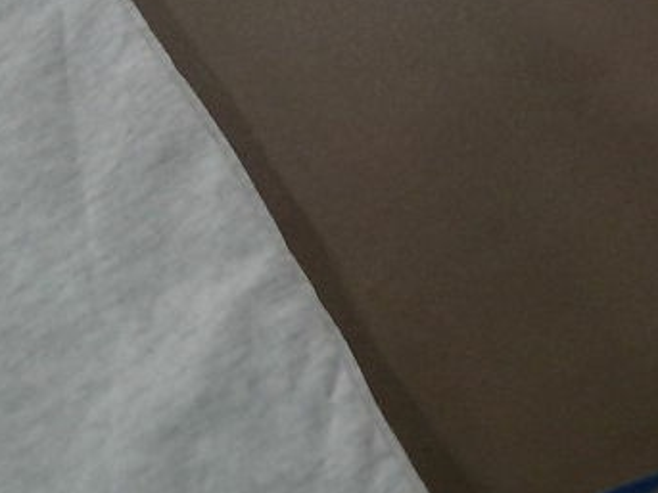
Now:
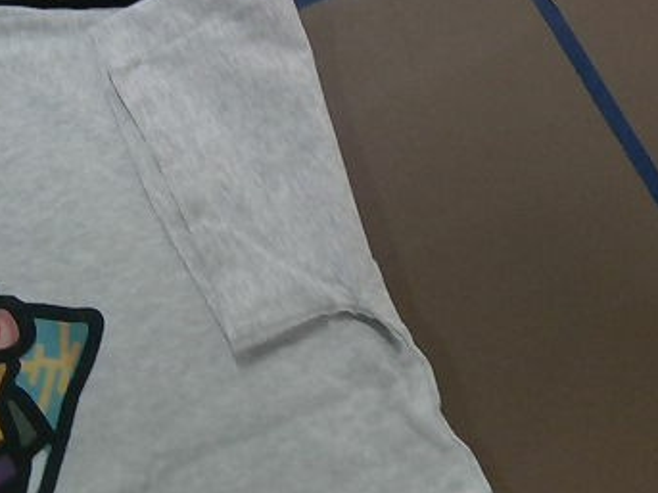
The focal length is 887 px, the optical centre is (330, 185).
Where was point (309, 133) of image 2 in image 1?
out of view
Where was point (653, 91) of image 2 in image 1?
out of view
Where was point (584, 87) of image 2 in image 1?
out of view
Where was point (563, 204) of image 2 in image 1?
out of view
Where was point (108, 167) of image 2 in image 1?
out of view
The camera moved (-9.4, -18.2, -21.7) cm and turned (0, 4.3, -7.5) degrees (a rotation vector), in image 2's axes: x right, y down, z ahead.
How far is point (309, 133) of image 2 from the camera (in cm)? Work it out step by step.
Match in image 1: out of view, so can't triangulate
Depth ≈ 48.0 cm
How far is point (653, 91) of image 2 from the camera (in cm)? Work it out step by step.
Match in image 1: out of view, so can't triangulate
Depth ≈ 47.7 cm
